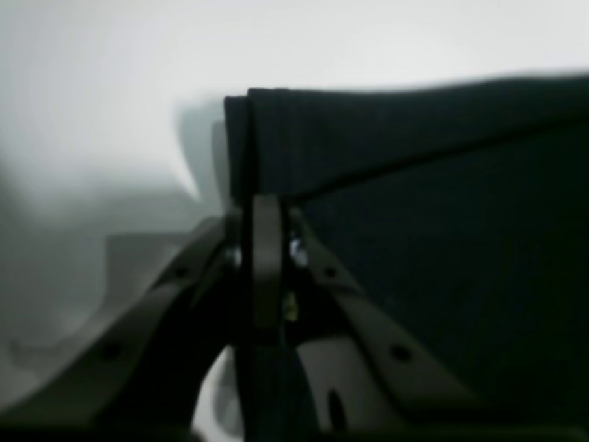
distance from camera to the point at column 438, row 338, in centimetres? Around 16.2 cm
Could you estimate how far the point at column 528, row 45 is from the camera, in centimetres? Around 14.9 cm
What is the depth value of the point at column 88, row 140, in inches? Around 6.4 in
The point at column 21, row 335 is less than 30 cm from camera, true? Yes
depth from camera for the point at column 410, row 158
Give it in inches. Around 6.0 in
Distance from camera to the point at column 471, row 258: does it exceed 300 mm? No
